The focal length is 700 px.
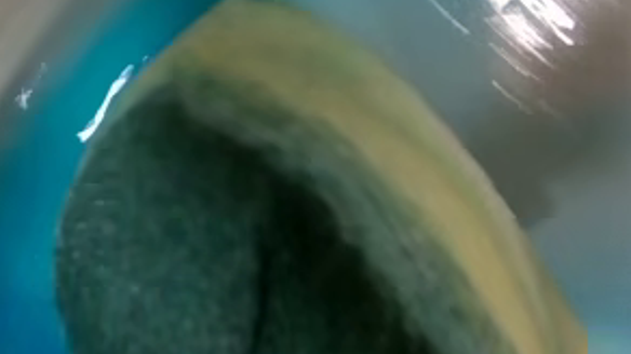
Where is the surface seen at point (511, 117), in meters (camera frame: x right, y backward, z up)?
(0.032, -0.129, 0.010)

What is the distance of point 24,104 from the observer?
86 millimetres

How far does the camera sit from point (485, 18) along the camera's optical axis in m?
0.12

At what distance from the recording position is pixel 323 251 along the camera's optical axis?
97 mm

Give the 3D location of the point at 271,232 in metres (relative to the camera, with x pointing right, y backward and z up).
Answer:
(-0.006, -0.094, -0.007)

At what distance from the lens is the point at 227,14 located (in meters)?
0.10

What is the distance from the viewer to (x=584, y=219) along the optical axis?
140 millimetres

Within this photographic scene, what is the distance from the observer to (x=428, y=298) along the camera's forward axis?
0.340 feet

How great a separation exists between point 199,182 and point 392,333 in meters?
0.04

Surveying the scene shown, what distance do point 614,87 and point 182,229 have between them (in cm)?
7.9

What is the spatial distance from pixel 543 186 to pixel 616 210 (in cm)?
1.5

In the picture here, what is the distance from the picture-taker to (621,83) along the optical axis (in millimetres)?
128

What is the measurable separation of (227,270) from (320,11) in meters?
0.04

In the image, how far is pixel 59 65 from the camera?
0.09 meters

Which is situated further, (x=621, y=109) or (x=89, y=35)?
(x=621, y=109)

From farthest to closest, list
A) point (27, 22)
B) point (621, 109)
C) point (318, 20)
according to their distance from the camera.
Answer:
point (621, 109) > point (318, 20) > point (27, 22)

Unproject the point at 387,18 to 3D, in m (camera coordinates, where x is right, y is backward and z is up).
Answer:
(0.010, -0.113, 0.024)

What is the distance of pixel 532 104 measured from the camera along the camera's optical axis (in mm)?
129

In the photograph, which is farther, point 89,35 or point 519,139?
point 519,139

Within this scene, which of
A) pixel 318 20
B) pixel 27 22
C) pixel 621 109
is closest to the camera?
pixel 27 22

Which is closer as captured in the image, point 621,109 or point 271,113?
point 271,113

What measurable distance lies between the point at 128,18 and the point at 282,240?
0.04m

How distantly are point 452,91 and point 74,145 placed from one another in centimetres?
6.4
